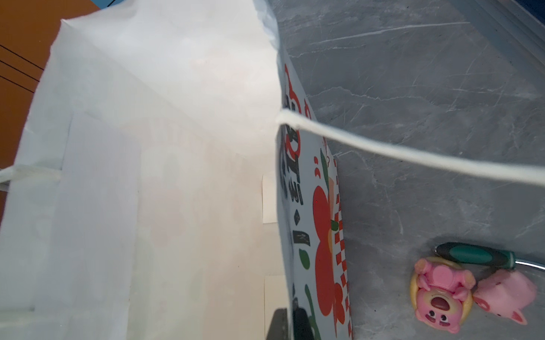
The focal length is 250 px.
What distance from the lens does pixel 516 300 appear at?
190mm

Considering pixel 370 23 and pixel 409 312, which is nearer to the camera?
pixel 409 312

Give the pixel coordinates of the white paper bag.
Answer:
[157, 194]

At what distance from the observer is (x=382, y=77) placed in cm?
35.2

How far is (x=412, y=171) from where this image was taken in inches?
11.45

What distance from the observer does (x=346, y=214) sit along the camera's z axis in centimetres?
31.3

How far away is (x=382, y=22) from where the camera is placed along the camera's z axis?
38.5cm

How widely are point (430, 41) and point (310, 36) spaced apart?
0.196 m

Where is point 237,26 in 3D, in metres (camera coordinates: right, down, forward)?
(-0.015, -0.061, 0.118)

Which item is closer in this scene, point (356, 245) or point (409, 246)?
point (409, 246)

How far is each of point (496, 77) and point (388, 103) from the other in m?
0.119

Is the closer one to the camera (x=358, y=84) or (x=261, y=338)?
(x=261, y=338)

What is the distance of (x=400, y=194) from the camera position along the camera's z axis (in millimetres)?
289

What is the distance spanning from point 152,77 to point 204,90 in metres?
0.029

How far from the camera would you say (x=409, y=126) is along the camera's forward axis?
1.019ft

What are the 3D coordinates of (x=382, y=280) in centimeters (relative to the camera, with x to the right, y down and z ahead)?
(12.4, 11.7, 26.9)

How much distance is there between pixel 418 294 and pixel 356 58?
1.040 feet

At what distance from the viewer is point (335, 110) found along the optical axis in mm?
374
